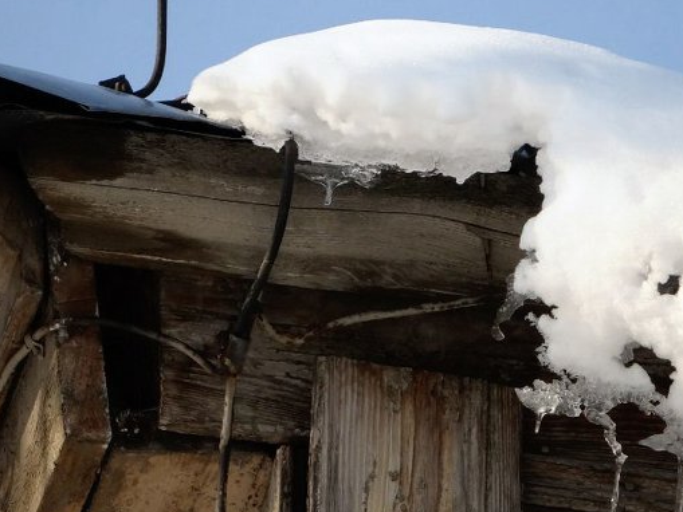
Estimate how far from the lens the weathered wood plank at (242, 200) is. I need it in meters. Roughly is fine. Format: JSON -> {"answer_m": 1.28}
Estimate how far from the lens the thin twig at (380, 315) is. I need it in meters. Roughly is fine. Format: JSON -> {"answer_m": 1.30}
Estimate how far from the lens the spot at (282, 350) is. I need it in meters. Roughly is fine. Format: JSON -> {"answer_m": 1.32}
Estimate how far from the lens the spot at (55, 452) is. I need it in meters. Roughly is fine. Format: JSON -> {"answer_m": 1.30}
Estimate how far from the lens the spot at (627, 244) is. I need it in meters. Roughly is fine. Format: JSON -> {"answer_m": 1.13}
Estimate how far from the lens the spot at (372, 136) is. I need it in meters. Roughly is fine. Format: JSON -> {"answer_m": 1.18}
